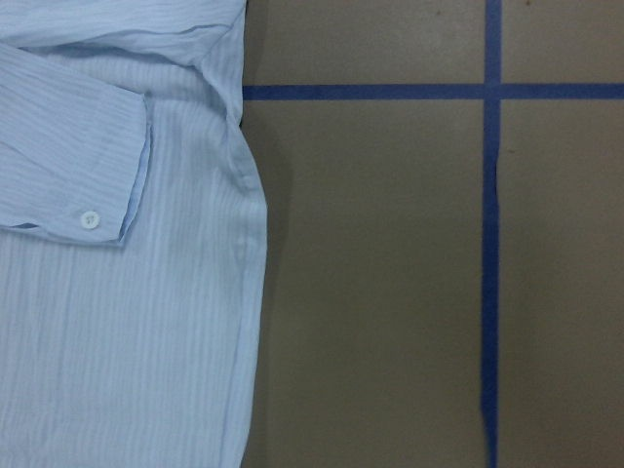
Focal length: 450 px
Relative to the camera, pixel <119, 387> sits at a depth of 289 millimetres.
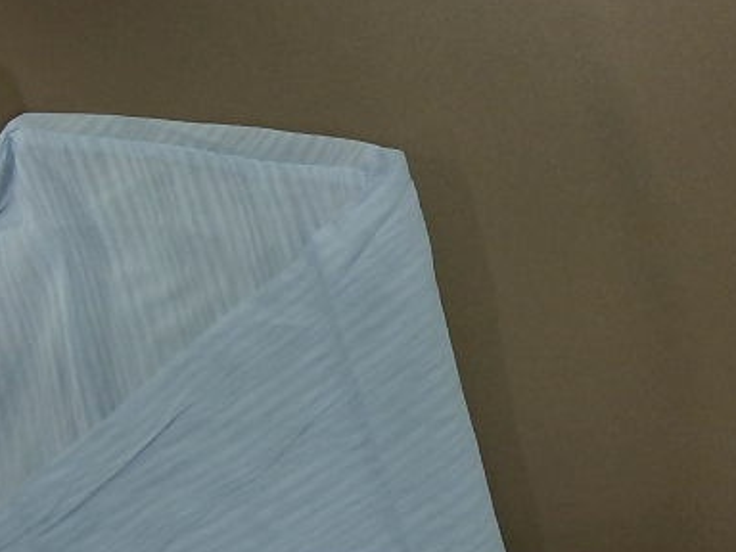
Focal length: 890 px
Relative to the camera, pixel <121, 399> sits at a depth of 341 millimetres.
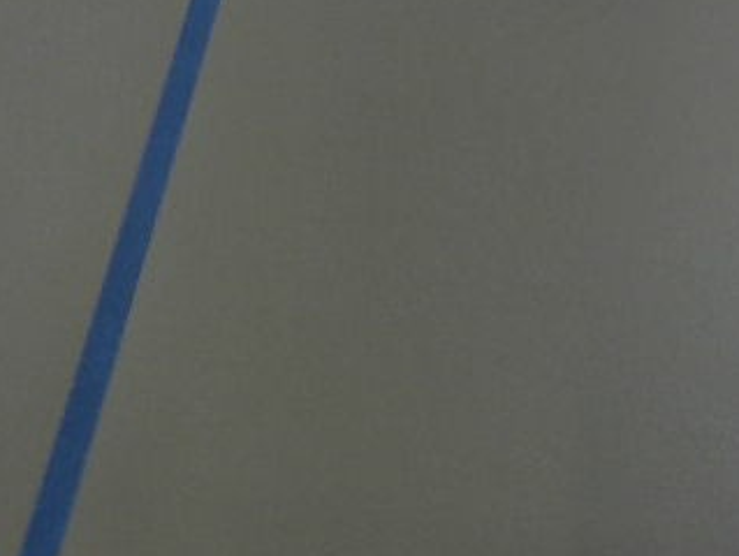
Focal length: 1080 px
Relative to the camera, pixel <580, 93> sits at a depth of 380 millimetres.
